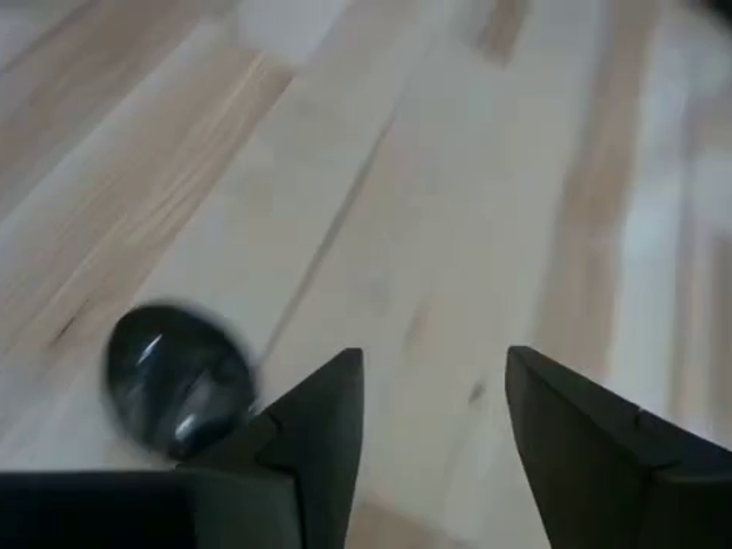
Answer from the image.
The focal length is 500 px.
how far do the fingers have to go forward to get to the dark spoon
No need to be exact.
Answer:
Estimated 1 inch.
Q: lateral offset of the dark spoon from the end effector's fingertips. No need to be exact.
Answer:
I'd say 3 inches to the left.
